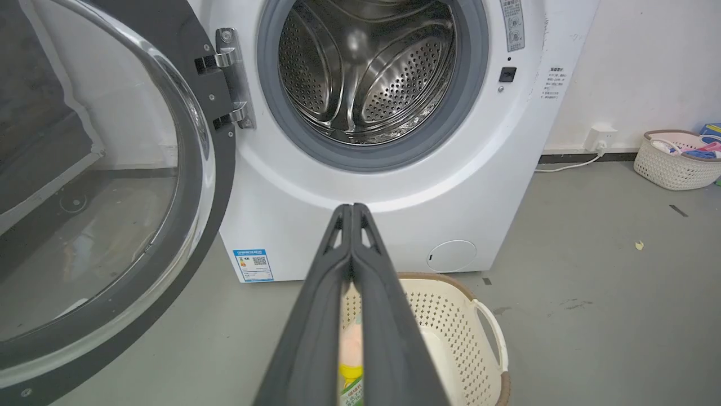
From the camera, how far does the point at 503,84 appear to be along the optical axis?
16.48 inches

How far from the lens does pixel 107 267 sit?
28.5 cm

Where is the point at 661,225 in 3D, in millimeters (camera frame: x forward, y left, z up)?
(824, -965, -90)

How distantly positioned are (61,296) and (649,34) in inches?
60.50

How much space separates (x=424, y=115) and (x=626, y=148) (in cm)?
117.4

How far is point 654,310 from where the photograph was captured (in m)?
0.60

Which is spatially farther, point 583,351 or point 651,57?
point 651,57

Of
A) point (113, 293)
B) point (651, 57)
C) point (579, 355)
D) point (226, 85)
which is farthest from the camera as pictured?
point (651, 57)

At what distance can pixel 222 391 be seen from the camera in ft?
1.60

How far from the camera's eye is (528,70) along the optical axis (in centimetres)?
40.4

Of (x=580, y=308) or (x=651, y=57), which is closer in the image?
(x=580, y=308)

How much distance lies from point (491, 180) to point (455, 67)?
0.21 meters

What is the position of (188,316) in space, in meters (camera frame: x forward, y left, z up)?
(0.609, 0.384, -0.269)

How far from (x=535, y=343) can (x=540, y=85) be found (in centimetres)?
50.4

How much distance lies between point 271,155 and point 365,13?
17.84 inches

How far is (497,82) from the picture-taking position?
416 mm

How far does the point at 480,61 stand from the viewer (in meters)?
0.40

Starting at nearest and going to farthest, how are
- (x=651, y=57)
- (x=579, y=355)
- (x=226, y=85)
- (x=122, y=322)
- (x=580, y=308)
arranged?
(x=122, y=322) < (x=226, y=85) < (x=579, y=355) < (x=580, y=308) < (x=651, y=57)

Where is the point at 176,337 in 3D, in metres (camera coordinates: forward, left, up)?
(0.569, 0.387, -0.299)

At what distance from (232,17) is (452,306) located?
578 mm

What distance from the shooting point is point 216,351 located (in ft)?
1.79

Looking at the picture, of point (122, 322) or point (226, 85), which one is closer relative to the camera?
point (122, 322)

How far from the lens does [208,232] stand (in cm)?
38.7
